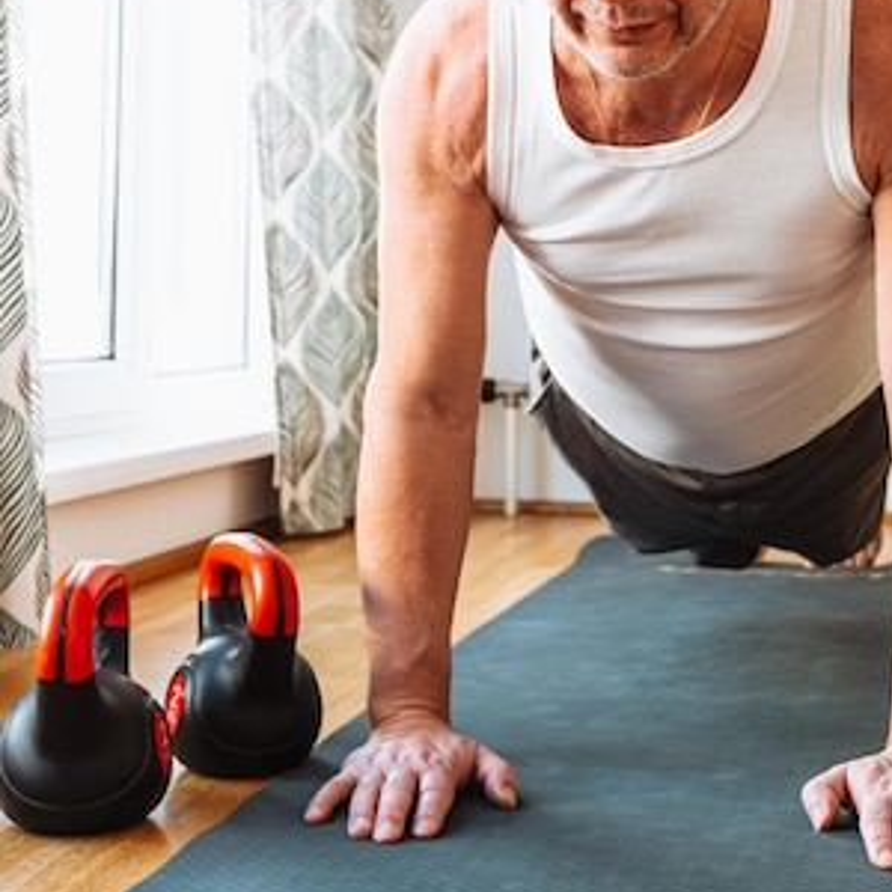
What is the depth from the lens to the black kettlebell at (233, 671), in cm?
166.5
